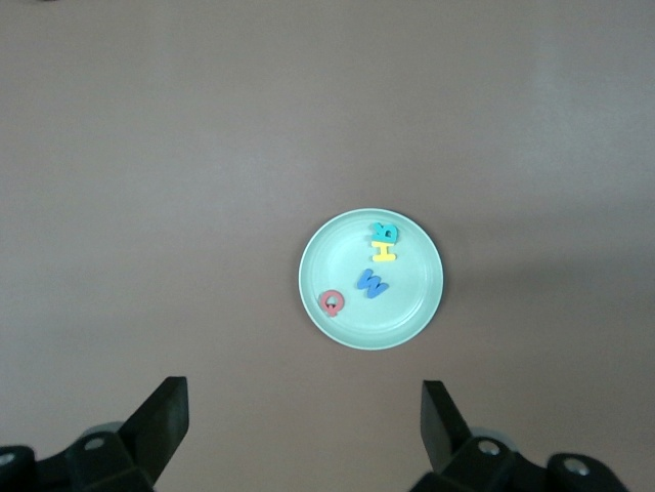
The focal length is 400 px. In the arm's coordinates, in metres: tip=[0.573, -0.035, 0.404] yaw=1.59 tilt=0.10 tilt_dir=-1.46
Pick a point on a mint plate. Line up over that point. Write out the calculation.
Mint plate: at (410, 308)
Going straight down, the gripper lands at: (352, 265)
Gap right in the picture ~ 0.083 m
Gap up in the picture ~ -0.061 m
Picture right, in the arm's axes = (cos(yaw), sin(yaw)) = (cos(1.59), sin(1.59)) = (-0.019, 1.000)
Picture up, in the arm's axes = (-sin(yaw), cos(yaw)) = (-1.000, -0.019)
Move = gap right * picture right + gap up * picture up = 0.083 * (-0.019, 1.000) + (-0.061) * (-1.000, -0.019) = (0.059, 0.084) m
Target = tip + move = (0.573, -0.035) + (0.059, 0.084) = (0.632, 0.049) m
Length of the move = sqrt(0.059**2 + 0.084**2) = 0.103 m
Lined up before the move (within 0.02 m)? 0.103 >= 0.02, so no
